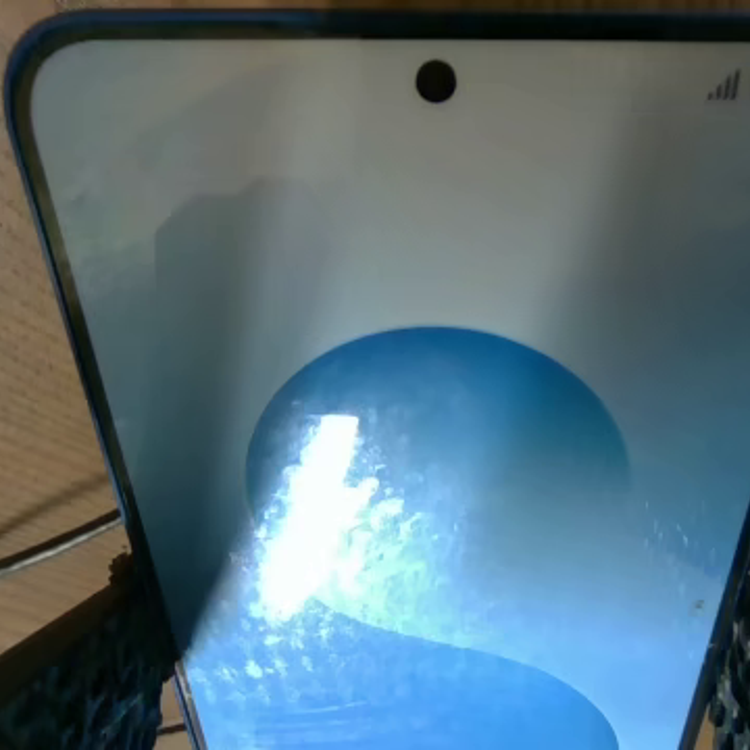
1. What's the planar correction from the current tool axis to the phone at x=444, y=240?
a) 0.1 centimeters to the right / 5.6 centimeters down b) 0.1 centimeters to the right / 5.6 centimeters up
b
